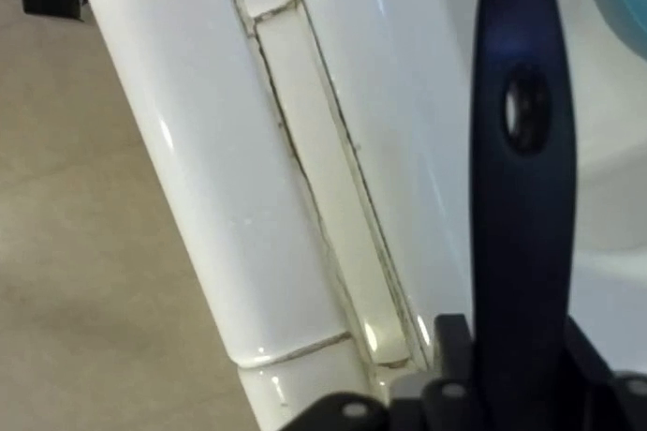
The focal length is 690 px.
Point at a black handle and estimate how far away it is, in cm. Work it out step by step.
Position in the image: (521, 117)
Edges: (471, 206), (574, 206)
Size in pixels = 574 - 471 = 103 px
Real size ≈ 1.9 cm
Distance from the camera = focal length · real size / size in pixels = 690 · 1.9 / 103 = 12.7 cm
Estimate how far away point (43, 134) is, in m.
1.140
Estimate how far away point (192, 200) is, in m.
0.203
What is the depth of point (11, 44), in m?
1.106
